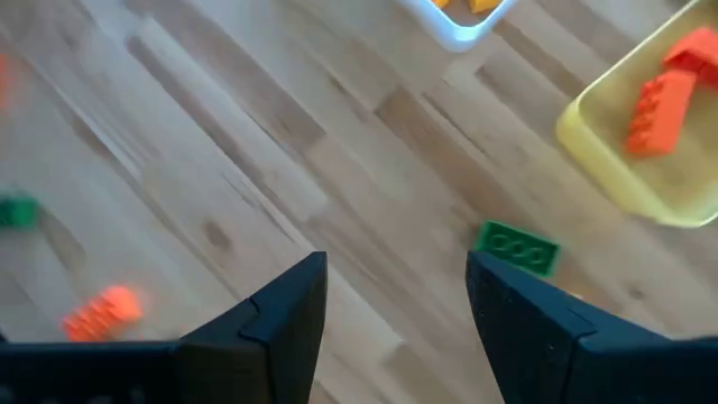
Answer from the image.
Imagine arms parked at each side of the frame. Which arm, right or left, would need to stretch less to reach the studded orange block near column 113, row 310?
Left.

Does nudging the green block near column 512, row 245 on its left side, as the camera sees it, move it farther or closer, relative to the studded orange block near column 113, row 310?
Farther.

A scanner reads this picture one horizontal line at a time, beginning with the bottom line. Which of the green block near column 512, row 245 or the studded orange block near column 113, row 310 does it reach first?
The studded orange block.

